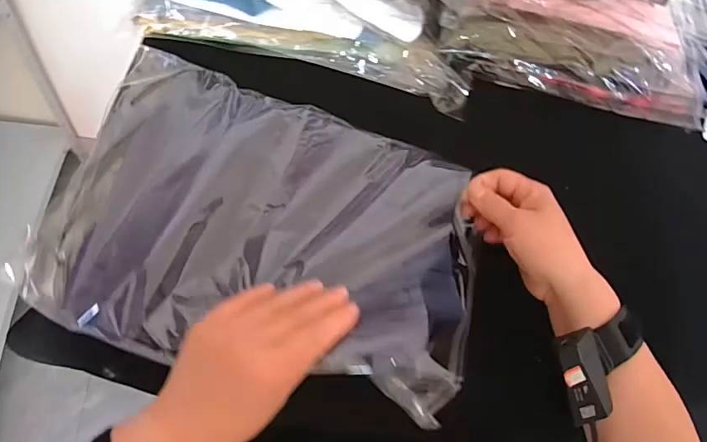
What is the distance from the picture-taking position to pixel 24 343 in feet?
1.201

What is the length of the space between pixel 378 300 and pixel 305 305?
0.054 m

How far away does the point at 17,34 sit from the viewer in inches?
34.51

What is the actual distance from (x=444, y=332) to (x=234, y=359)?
0.164 metres

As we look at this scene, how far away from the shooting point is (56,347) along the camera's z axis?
359 millimetres

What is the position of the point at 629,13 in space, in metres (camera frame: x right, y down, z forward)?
(0.317, -0.222, 0.476)

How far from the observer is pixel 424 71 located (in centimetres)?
52.6

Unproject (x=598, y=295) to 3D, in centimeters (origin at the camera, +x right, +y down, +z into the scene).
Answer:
(18.5, 5.6, 34.9)

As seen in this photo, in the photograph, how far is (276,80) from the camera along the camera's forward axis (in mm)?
572

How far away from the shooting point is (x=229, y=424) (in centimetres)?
29.2

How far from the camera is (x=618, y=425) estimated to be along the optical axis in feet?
1.044

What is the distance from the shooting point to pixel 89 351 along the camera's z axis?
14.11 inches

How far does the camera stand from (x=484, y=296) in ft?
1.784

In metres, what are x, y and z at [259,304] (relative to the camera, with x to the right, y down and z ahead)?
(-0.063, 0.056, 0.336)
